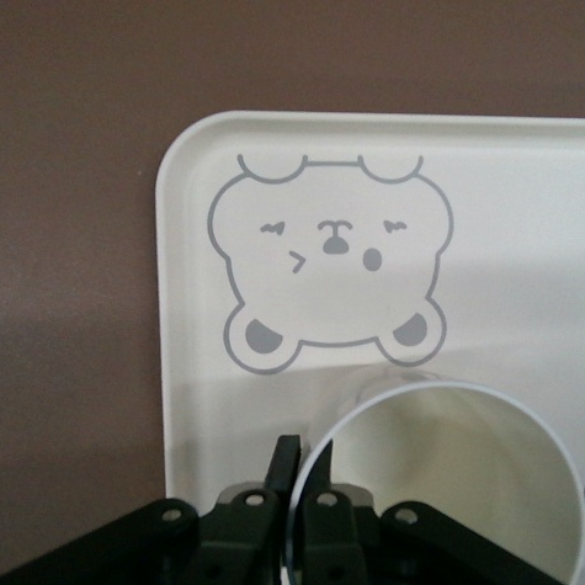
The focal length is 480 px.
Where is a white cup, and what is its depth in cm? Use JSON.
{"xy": [456, 446], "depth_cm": 19.4}
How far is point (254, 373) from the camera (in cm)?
19.6
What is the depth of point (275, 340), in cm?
19.7
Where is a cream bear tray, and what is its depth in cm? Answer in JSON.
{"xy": [535, 259], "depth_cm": 21.2}
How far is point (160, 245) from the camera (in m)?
0.181
